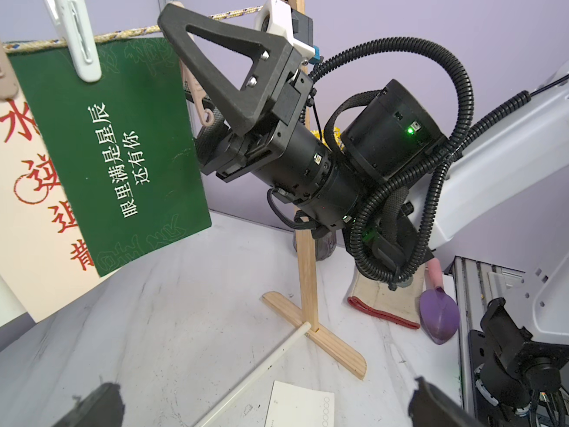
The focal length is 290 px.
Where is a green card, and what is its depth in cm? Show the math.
Location: (114, 126)
Edges: (55, 166), (187, 112)
Apparent span = √((187 − 55)² + (166 − 112)²) = 143 px
Physical span ≈ 9.9 cm
Distance from the camera = focal length × physical span ÷ apparent span = 290 × 9.9 ÷ 143 = 20.1 cm
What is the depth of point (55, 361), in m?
0.485
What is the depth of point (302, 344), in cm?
50.9
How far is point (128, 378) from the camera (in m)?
0.461
